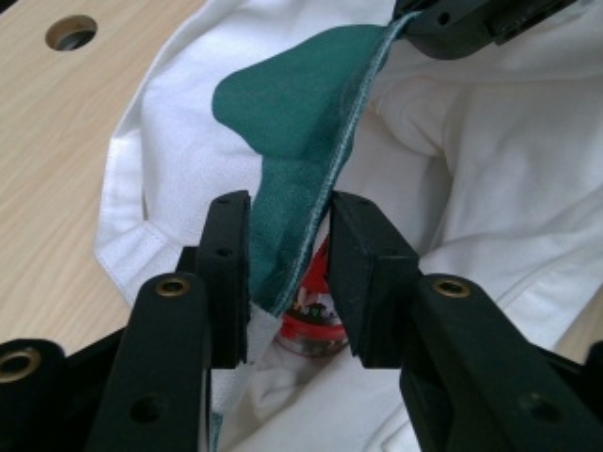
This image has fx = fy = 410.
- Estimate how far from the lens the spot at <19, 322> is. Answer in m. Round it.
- 0.25 m
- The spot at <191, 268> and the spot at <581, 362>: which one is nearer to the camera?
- The spot at <191, 268>
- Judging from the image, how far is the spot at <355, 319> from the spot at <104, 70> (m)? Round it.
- 0.35 m
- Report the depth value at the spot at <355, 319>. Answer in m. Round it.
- 0.09 m
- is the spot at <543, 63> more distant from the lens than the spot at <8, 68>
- No
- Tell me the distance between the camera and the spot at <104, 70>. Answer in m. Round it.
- 0.34 m
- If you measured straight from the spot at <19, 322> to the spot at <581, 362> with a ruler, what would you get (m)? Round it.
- 0.34 m
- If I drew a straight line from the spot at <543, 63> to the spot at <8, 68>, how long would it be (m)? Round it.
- 0.41 m
